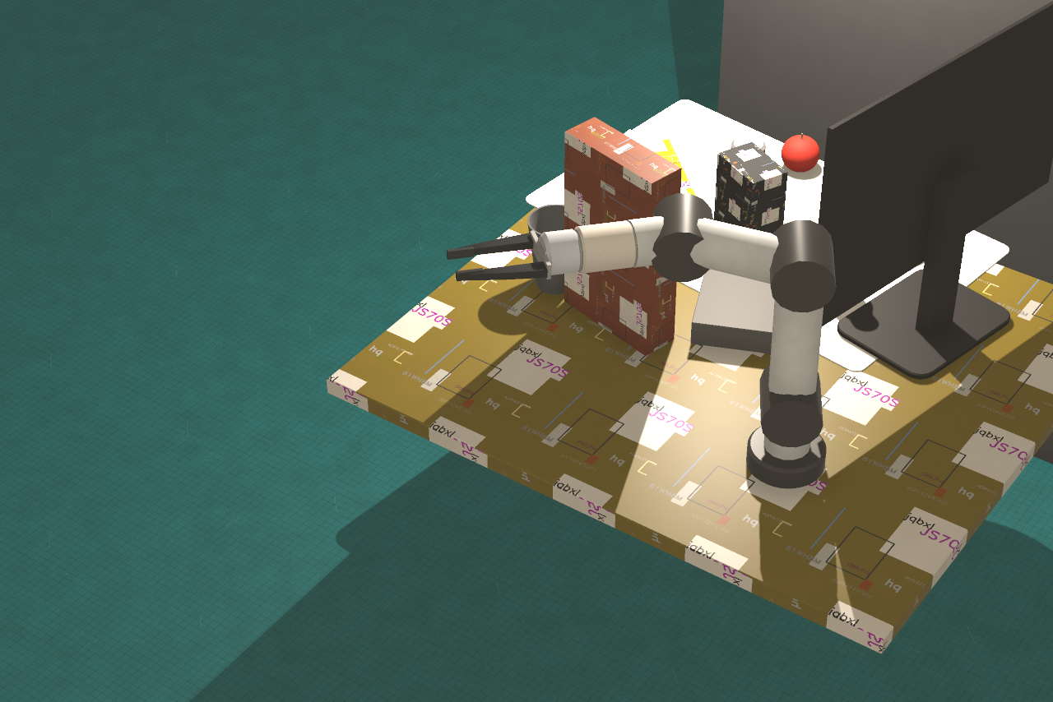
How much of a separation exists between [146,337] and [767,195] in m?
1.465

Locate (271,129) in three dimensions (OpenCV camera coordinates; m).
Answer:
(-0.564, -0.491, 4.610)

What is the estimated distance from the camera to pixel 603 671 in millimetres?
3352

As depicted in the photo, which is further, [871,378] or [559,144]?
[559,144]

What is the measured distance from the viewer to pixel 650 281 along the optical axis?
9.560 ft

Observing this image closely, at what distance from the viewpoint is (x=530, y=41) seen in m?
4.895

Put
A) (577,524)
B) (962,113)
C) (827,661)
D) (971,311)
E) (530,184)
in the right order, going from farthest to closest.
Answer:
(530,184) > (577,524) > (827,661) > (971,311) > (962,113)

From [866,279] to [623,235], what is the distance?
1.307ft

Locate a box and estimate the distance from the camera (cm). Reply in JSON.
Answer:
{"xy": [749, 189], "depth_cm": 307.2}

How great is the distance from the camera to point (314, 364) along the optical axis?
13.019ft

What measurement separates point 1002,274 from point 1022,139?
24.8 cm

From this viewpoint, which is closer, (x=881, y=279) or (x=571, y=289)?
(x=881, y=279)

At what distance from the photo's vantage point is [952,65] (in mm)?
2745

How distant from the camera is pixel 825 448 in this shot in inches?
109.82

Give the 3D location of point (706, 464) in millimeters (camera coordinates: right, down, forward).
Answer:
(243, 154, 2814)

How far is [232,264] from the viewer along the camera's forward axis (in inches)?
166.17

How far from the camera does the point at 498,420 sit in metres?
2.890

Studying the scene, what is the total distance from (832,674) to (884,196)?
3.008ft
